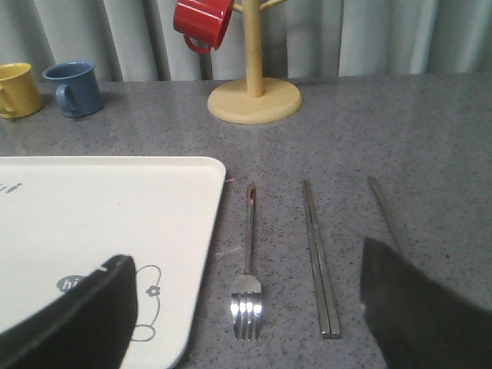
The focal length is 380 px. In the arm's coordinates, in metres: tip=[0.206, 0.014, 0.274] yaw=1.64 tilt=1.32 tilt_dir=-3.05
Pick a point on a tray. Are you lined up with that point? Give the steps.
Tray: pixel (74, 211)
Spot straight below the gripper: below the picture
Gap right in the picture ≈ -0.201 m
Gap up in the picture ≈ 0.232 m
Picture right, in the arm's axes = (cos(yaw), sin(yaw)) = (cos(1.64), sin(1.64)) = (-0.069, 0.998)
Picture up, in the arm's axes = (-sin(yaw), cos(yaw)) = (-0.998, -0.069)
Move = gap right × picture right + gap up × picture up = -0.201 × (-0.069, 0.998) + 0.232 × (-0.998, -0.069) = (-0.218, -0.217) m
Goal = tip + move = (0.206, 0.014) + (-0.218, -0.217) = (-0.012, -0.203) m
Length of the move = √((-0.218)² + (-0.217)²) = 0.308 m
Lined up (within 0.02 m)? 0.308 ≥ 0.02, so no
